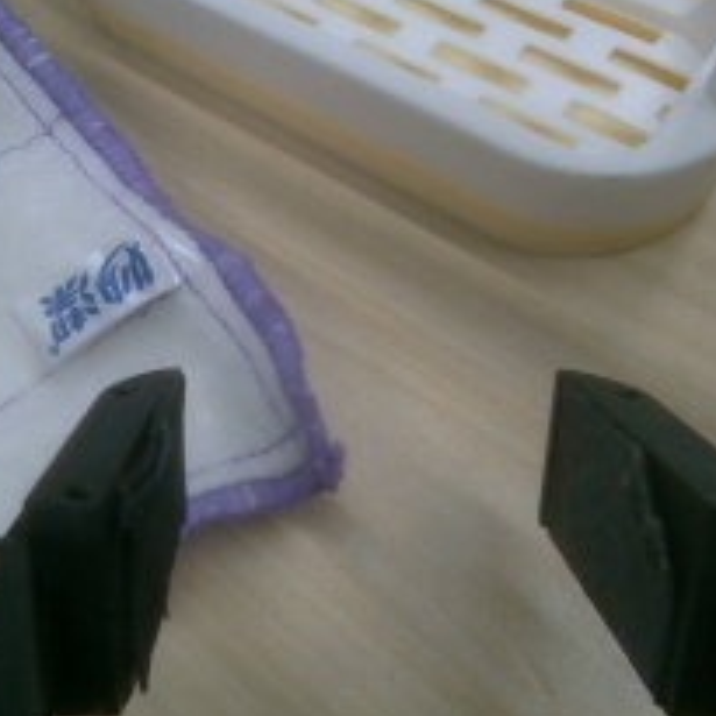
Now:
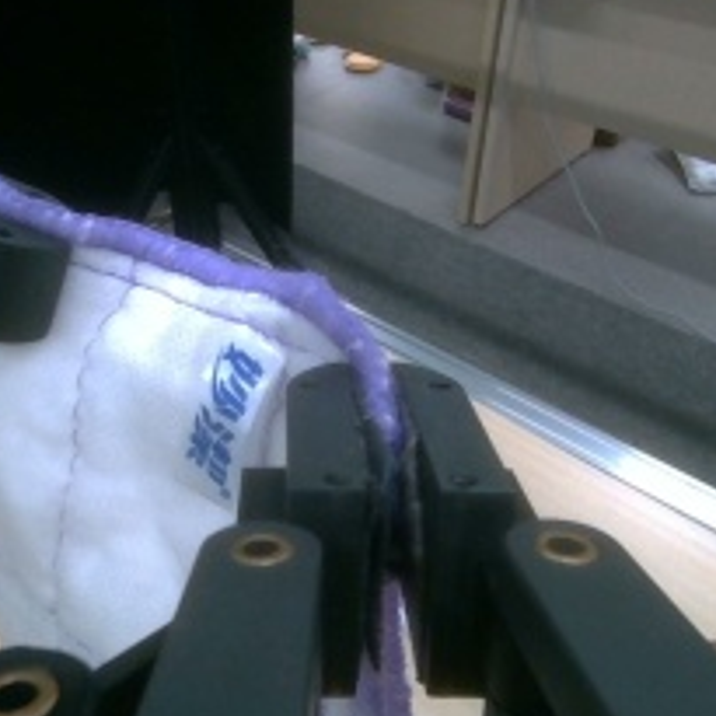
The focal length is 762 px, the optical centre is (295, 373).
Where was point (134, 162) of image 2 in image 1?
out of view
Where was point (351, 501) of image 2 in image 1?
on the gripper
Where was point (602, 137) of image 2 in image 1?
out of view
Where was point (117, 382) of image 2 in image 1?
moved
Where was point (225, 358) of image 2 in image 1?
moved
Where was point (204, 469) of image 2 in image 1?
moved
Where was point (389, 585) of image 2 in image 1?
on the gripper
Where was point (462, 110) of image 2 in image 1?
out of view
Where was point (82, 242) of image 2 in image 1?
moved
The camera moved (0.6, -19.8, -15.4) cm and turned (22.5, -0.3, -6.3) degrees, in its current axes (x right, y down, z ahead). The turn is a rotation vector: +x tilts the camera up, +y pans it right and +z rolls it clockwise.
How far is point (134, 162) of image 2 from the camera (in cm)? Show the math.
In image 1: out of view, so can't triangulate
Depth ≈ 153.9 cm
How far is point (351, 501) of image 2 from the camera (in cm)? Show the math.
In image 1: it moves with the camera, so can't triangulate
Depth ≈ 7.5 cm
